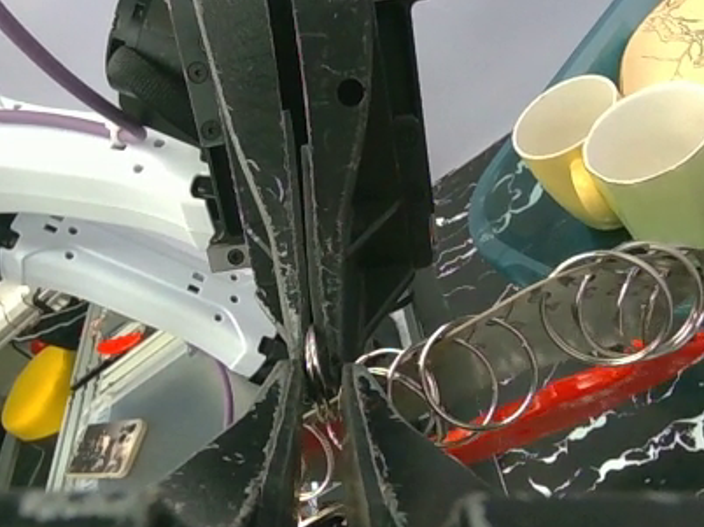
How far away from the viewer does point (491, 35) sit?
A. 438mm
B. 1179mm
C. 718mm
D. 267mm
C
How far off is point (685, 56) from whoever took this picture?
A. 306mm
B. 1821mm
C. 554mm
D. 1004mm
C
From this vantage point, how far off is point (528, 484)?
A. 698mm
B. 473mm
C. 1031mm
B
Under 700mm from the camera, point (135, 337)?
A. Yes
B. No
B
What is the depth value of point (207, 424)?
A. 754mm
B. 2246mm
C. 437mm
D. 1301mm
A
